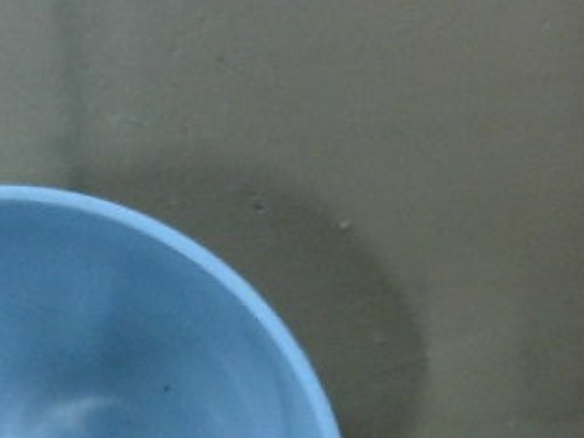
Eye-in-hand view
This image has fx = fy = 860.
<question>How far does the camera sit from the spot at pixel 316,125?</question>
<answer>222 millimeters</answer>
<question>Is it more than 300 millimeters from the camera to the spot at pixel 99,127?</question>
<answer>No</answer>
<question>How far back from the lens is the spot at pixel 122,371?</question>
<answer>210 millimeters</answer>
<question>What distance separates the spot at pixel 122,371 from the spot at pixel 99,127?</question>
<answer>63 millimeters</answer>
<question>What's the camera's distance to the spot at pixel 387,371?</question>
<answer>219 millimeters</answer>
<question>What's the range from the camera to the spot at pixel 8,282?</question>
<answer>194 millimeters</answer>
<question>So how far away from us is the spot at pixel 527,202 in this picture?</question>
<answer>221 millimeters</answer>
